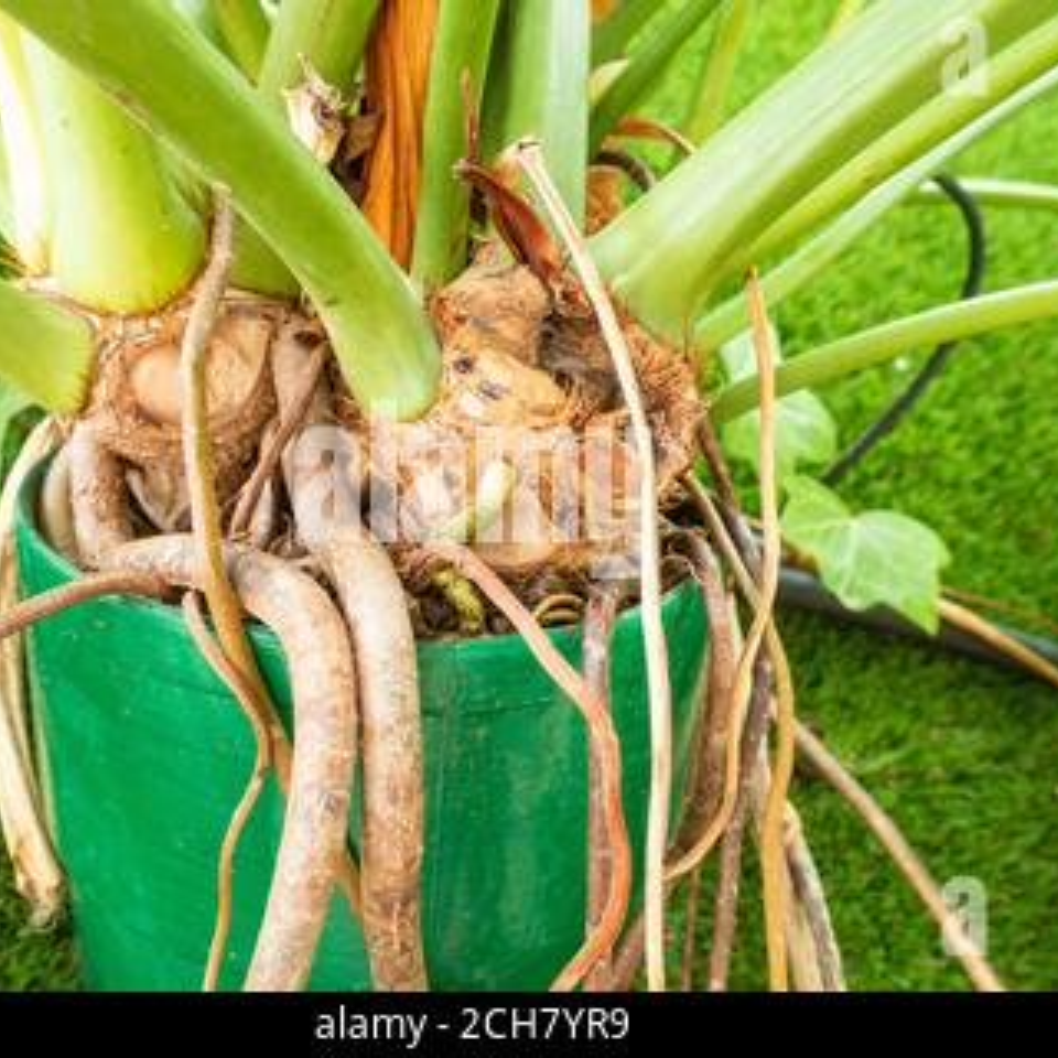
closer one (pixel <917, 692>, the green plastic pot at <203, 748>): the green plastic pot at <203, 748>
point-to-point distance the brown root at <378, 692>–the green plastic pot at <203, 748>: 3.4 inches
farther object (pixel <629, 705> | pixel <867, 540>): pixel <867, 540>
